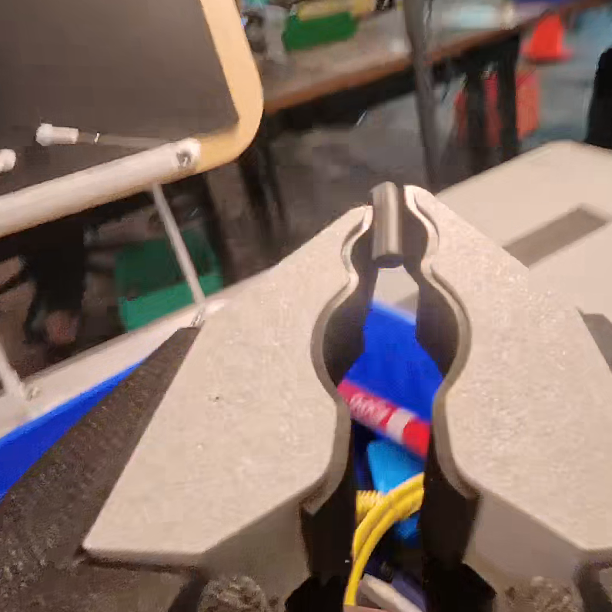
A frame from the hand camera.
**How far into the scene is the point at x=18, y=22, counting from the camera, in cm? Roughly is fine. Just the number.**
42

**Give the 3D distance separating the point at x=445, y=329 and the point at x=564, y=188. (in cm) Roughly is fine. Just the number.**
61

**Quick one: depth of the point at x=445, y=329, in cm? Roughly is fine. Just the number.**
10

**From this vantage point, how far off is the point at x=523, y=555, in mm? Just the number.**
66

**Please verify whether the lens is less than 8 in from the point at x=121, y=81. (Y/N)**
N

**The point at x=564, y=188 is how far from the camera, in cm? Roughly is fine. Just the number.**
63

